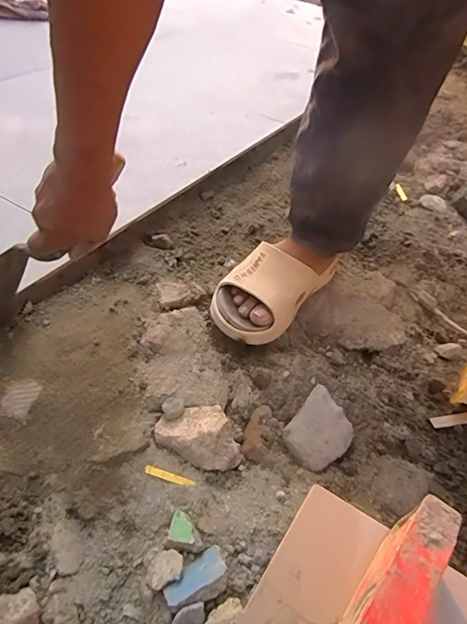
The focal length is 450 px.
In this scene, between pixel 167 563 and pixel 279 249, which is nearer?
pixel 167 563

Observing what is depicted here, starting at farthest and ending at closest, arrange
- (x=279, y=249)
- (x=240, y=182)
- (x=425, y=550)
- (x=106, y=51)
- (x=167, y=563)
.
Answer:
(x=240, y=182), (x=279, y=249), (x=167, y=563), (x=106, y=51), (x=425, y=550)

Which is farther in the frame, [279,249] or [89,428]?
[279,249]

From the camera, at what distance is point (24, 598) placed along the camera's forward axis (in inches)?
14.01

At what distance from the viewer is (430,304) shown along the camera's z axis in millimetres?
697

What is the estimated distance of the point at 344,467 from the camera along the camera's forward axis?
48.7 cm

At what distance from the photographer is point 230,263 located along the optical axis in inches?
27.87

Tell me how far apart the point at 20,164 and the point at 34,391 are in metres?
0.46

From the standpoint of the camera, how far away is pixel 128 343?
571 mm

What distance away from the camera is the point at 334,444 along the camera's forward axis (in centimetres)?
49.1

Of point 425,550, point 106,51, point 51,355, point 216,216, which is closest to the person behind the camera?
point 425,550

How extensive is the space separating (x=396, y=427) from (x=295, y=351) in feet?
0.50

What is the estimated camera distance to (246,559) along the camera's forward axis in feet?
1.32

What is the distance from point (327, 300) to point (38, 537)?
1.567ft

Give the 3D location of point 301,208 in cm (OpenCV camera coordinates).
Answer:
(8.9, -13.5, 59.9)

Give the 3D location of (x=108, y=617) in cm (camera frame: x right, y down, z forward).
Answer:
(-10.7, 26.3, 36.5)

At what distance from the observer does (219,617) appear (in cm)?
34.8

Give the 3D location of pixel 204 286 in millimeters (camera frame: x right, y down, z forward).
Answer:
(-44, -37, 656)

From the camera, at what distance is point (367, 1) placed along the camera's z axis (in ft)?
1.39

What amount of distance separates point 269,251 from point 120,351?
241mm

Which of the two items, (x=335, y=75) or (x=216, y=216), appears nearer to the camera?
(x=335, y=75)

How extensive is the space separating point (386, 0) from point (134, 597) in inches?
22.54

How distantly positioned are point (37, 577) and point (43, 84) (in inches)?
42.81
